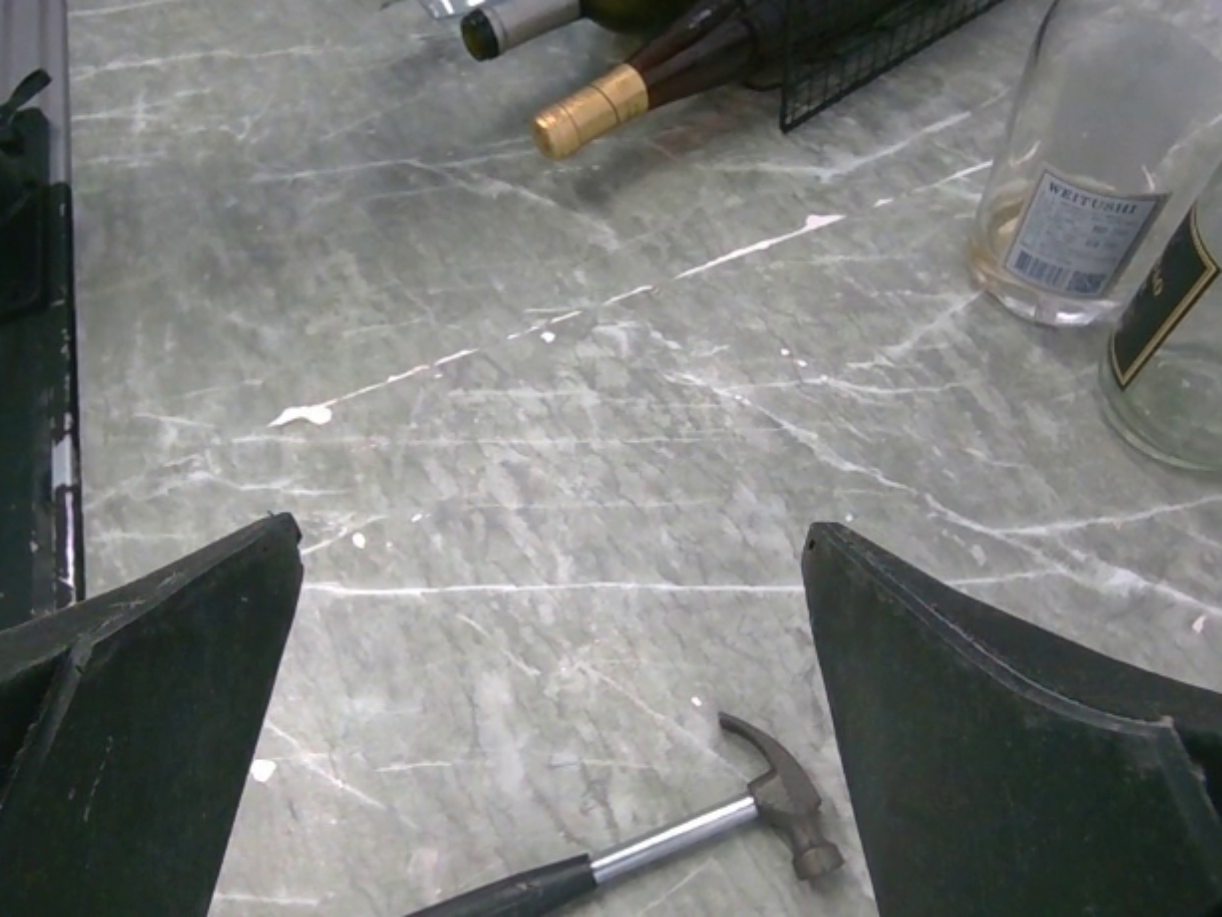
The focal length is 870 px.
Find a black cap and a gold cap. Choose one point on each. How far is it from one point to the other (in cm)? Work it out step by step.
Black cap: pixel (479, 34), depth ≈ 50.3 cm
Gold cap: pixel (609, 100), depth ≈ 47.3 cm
Difference across the image ≈ 9.0 cm
Depth difference = 50.3 - 47.3 = 3.0 cm
Distance = √(difference across the image² + depth difference²) = √(9.0² + 3.0²) = 9.5 cm
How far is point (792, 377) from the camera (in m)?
0.426
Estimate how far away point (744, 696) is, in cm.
35.0
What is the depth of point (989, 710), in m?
0.081
